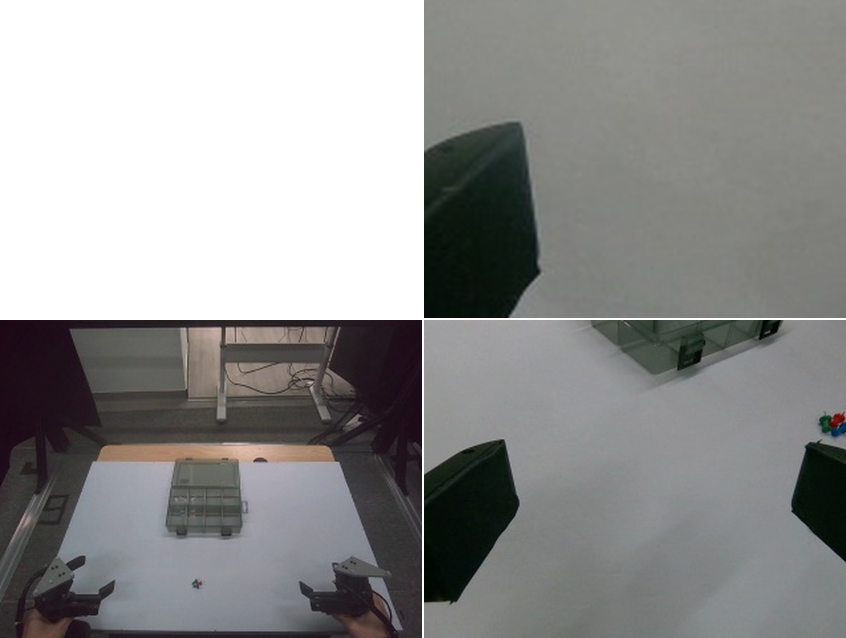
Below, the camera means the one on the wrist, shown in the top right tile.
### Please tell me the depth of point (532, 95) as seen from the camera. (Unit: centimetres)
About 19.7 centimetres from the camera.

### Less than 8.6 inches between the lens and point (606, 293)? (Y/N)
Y

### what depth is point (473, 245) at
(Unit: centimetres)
I'd estimate 8.2 centimetres.

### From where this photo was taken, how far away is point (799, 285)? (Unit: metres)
About 0.147 metres from the camera.

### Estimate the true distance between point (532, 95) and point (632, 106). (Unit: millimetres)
They're about 32 millimetres apart.

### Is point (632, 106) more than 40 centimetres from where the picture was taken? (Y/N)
N

